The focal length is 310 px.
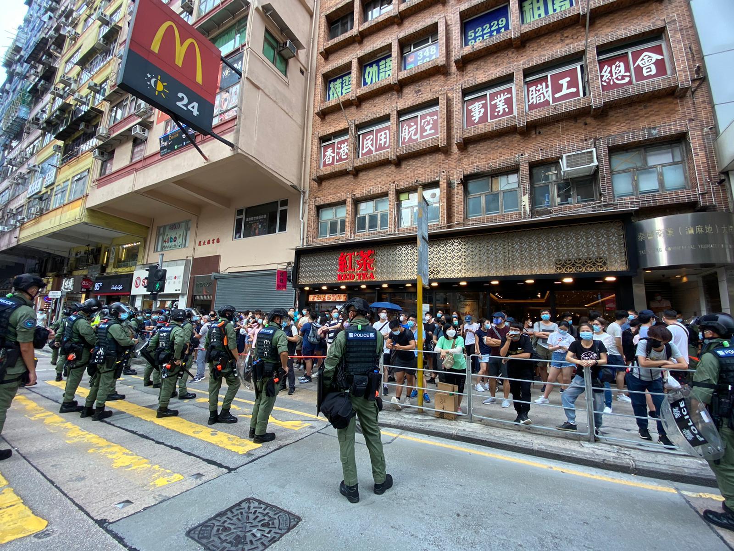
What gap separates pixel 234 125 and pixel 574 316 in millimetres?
14806

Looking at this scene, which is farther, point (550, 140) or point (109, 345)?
point (550, 140)

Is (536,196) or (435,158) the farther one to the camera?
(435,158)

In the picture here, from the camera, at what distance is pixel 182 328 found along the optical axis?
617 cm

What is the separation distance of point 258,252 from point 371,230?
656 cm

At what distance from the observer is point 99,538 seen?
2.52m

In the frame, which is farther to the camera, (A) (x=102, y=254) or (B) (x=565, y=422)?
(A) (x=102, y=254)

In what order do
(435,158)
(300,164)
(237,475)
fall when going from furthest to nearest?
1. (300,164)
2. (435,158)
3. (237,475)

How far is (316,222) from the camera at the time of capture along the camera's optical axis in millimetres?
15438

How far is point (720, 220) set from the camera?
7961 mm

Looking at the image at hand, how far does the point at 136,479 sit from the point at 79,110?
32090 mm

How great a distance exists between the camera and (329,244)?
1396cm

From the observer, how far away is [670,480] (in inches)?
148

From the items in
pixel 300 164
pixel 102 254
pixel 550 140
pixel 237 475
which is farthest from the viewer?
pixel 102 254

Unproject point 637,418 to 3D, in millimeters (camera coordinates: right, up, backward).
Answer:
(4064, -2137, -4688)

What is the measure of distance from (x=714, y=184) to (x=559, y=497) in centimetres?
998

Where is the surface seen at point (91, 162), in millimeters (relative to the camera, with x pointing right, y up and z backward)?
(-19358, 7901, -21922)

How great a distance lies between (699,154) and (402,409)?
10569 millimetres

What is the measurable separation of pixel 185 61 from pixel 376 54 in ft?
27.9

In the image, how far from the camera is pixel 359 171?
47.9 feet

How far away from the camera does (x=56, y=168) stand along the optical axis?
83.5ft

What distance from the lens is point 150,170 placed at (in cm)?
1644

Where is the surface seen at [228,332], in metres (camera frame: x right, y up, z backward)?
(-2.49, -1.02, -5.62)
